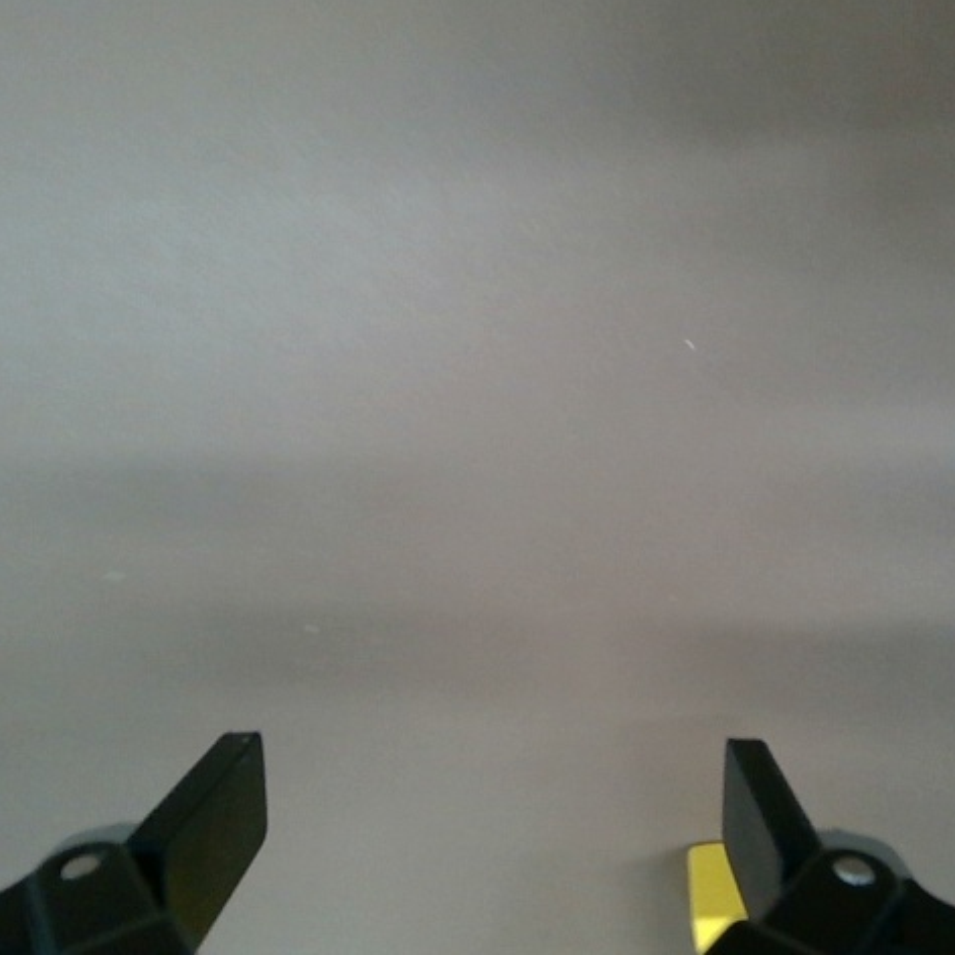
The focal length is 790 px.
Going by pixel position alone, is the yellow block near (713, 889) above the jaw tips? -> no
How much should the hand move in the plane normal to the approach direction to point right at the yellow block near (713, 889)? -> right: 7.8 cm, then down: 13.1 cm
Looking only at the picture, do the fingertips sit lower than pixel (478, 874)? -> no
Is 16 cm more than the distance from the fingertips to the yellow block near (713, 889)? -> no
